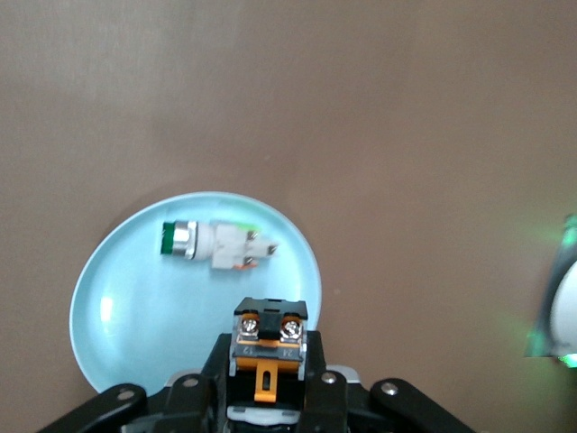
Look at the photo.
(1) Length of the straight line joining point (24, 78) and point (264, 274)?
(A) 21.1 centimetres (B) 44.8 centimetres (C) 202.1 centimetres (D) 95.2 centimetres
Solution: (A) 21.1 centimetres
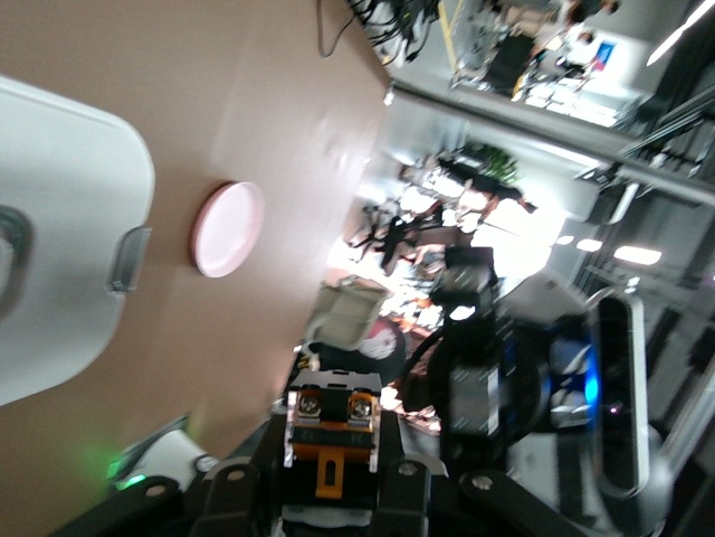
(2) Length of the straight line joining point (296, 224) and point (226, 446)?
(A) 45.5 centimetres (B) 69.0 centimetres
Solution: (B) 69.0 centimetres
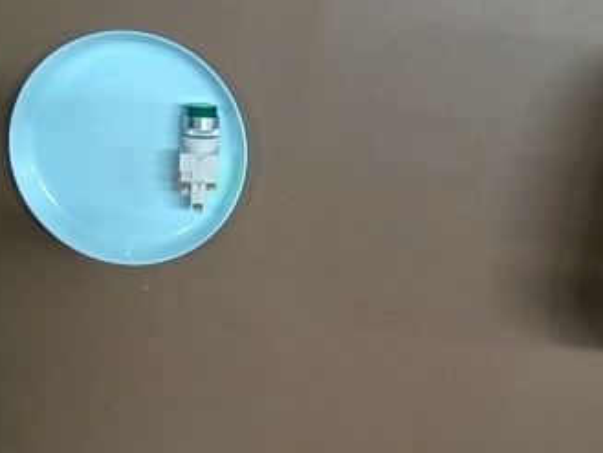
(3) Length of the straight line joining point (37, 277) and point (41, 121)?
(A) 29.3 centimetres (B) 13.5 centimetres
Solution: (B) 13.5 centimetres
